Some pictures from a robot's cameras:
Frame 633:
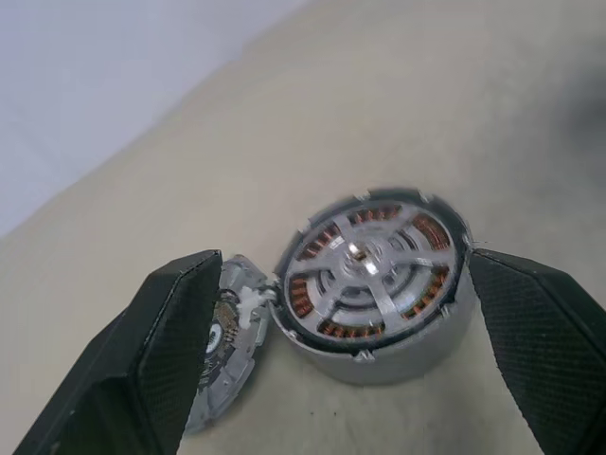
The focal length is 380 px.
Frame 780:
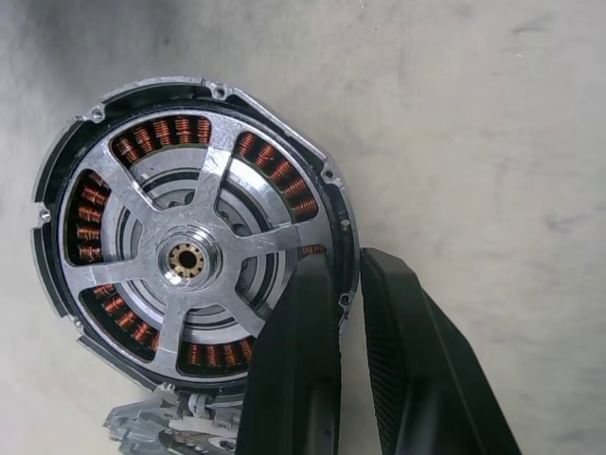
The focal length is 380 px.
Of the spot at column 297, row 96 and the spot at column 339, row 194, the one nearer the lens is the spot at column 339, row 194.
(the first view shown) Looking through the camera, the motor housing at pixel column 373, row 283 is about 0.154 m away.
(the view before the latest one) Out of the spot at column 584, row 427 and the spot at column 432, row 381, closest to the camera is the spot at column 584, row 427.
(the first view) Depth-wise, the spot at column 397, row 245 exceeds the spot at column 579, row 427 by 0.099 m.
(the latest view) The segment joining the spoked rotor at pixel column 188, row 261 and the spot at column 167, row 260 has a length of 0.006 m.
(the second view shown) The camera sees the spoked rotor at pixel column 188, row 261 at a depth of 0.102 m.
